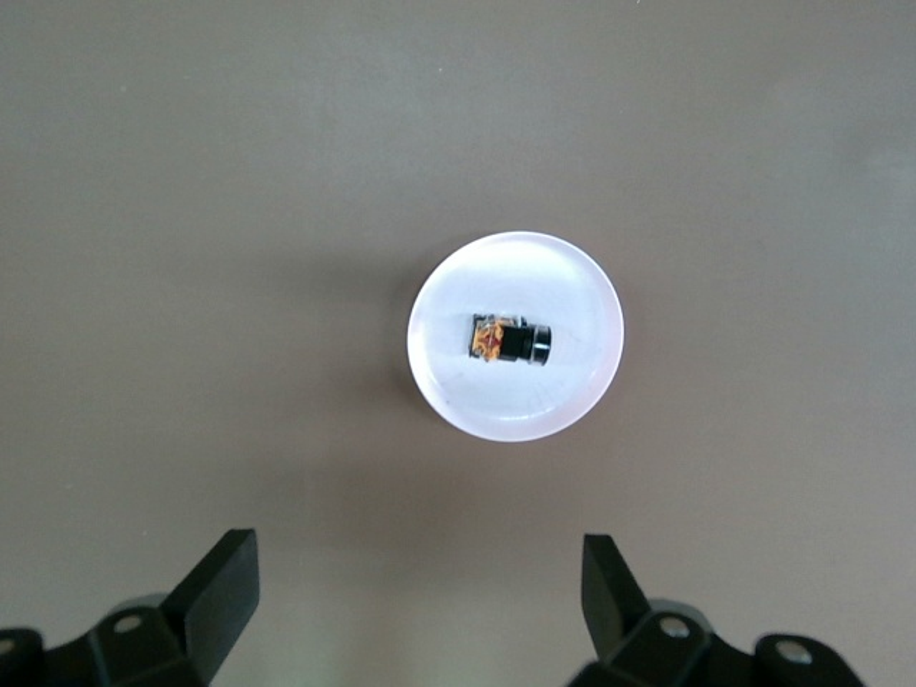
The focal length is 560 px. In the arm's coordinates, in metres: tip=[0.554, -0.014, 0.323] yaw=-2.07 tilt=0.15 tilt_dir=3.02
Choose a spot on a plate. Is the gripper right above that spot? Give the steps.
Plate: at (530, 275)
Spot straight below the gripper: (423, 323)
Error right in the image ≈ 0.091 m
Error up in the image ≈ 0.038 m
Image right, in the arm's axes = (cos(yaw), sin(yaw)) = (cos(-2.07), sin(-2.07)) = (-0.479, -0.878)
Image up, in the arm's axes = (-sin(yaw), cos(yaw)) = (0.878, -0.479)
Move = error right × image right + error up × image up = 0.091 × (-0.479, -0.878) + 0.038 × (0.878, -0.479) = (-0.010, -0.098) m
Target = tip + move = (0.554, -0.014) + (-0.010, -0.098) = (0.544, -0.112) m
Distance to move = √((-0.010)² + (-0.098)²) = 0.099 m
Lined up (within 0.02 m)? 0.099 ≥ 0.02, so no
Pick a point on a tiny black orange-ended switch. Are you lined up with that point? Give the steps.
Tiny black orange-ended switch: at (501, 337)
Spot straight below the gripper: (423, 323)
Error right in the image ≈ 0.063 m
Error up in the image ≈ -0.009 m
Image right, in the arm's axes = (cos(yaw), sin(yaw)) = (cos(-2.07), sin(-2.07)) = (-0.479, -0.878)
Image up, in the arm's axes = (-sin(yaw), cos(yaw)) = (0.878, -0.479)
Move = error right × image right + error up × image up = 0.063 × (-0.479, -0.878) + (-0.009) × (0.878, -0.479) = (-0.038, -0.051) m
Target = tip + move = (0.554, -0.014) + (-0.038, -0.051) = (0.516, -0.065) m
Distance to move = √((-0.038)² + (-0.051)²) = 0.064 m
Lined up (within 0.02 m)? 0.064 ≥ 0.02, so no
